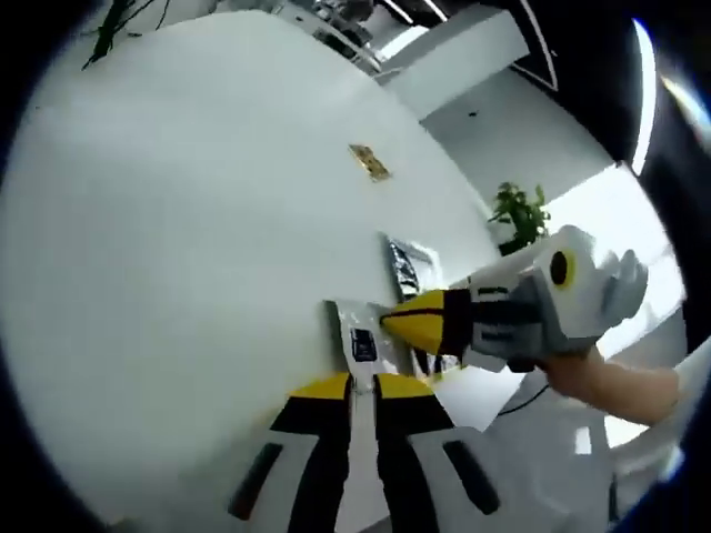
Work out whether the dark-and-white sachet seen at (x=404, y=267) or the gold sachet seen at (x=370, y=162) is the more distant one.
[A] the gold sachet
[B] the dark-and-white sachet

A

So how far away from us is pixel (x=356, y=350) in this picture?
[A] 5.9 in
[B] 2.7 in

A

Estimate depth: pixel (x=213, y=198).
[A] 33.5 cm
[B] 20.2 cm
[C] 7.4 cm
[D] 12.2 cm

D

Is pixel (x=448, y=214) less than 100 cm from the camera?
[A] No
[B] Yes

B

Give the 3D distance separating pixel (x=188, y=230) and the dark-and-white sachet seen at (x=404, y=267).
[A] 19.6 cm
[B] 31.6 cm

A

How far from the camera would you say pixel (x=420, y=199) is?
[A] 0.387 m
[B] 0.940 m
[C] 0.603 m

A

